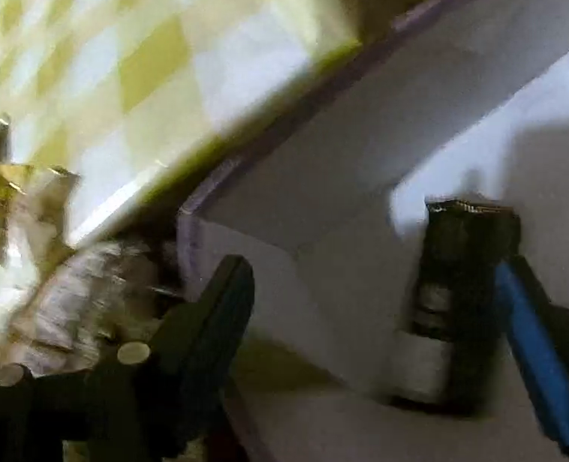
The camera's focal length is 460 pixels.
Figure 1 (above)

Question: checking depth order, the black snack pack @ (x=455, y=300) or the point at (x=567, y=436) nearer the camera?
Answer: I'd say the point at (x=567, y=436).

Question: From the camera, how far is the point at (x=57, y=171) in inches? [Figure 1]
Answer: I'd estimate 10.9 inches.

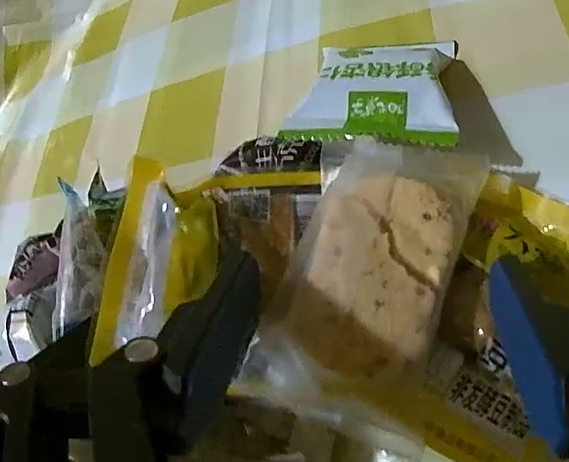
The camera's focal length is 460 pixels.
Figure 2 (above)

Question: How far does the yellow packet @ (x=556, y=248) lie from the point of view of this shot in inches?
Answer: Around 4.9 inches.

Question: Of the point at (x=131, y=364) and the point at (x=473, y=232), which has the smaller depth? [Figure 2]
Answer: Closer: the point at (x=131, y=364)

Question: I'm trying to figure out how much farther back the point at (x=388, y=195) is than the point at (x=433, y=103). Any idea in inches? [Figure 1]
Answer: Something like 2.2 inches.

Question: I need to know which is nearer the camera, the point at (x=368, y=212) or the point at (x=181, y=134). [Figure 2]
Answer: It looks like the point at (x=368, y=212) is nearer.

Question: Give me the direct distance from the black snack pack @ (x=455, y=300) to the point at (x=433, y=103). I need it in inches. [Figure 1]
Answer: That's roughly 4.5 inches.

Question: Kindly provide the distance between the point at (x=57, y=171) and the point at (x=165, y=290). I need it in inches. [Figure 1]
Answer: Around 4.4 inches.

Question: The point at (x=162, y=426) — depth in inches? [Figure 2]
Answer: 2.9 inches from the camera.

